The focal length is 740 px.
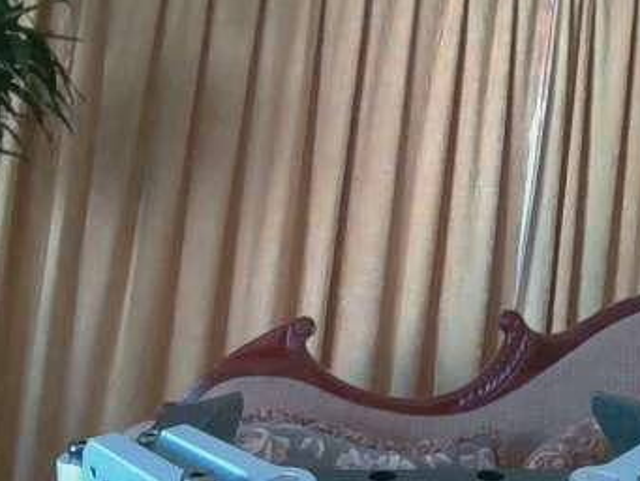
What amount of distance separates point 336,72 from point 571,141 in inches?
33.78

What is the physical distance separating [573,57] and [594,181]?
44.6 cm

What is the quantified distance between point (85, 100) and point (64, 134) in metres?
0.132

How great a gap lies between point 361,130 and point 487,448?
3.949 ft

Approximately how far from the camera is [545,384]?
1954 millimetres

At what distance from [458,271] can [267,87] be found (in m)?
0.908

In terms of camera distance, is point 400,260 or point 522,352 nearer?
point 522,352

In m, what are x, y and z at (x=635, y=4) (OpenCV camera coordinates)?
(1.143, -0.856, 2.584)

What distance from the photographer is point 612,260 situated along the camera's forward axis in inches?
101.20

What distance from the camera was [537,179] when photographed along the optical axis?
252.2cm

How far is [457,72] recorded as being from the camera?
2549mm

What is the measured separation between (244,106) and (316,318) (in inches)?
29.97

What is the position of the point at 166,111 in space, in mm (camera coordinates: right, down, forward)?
(-515, -435, 2545)

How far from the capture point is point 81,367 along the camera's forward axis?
8.272 ft

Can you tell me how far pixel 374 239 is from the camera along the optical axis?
2.509 m

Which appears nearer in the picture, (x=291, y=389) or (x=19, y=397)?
(x=291, y=389)

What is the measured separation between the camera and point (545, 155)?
99.43 inches

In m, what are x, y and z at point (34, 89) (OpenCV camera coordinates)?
(-0.793, -0.423, 2.129)

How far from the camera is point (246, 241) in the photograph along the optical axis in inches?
100.13

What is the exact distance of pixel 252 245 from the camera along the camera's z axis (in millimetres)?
2538

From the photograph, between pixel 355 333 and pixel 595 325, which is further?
pixel 355 333
